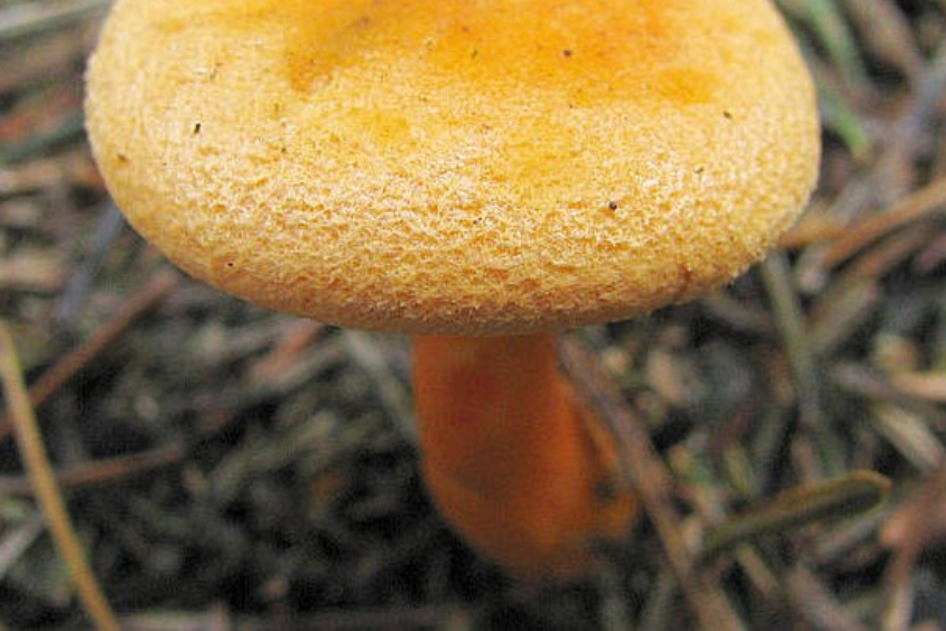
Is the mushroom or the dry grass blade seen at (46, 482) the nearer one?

the mushroom

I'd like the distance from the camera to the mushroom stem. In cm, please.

11.8 centimeters

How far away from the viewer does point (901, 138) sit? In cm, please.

14.7 centimeters

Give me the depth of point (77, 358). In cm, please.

13.5 centimeters

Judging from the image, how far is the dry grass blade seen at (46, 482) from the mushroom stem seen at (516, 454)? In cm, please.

4.2 centimeters

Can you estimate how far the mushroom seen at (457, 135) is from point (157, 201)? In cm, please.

2.0 centimeters

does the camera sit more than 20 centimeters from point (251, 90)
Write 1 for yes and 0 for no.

0

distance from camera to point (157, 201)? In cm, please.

9.4 centimeters

